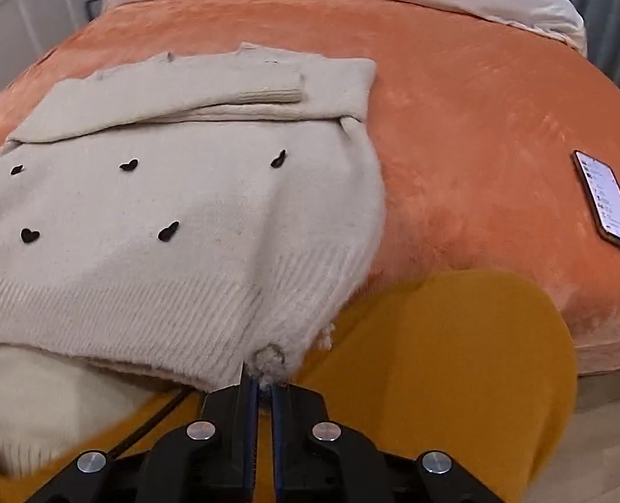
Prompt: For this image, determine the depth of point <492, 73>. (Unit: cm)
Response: 55

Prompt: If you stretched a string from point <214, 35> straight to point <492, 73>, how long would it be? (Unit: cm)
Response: 55

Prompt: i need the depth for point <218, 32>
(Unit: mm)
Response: 632

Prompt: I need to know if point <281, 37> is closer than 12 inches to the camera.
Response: No

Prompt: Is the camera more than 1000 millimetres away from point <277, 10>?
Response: No

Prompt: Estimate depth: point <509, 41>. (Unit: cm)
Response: 74

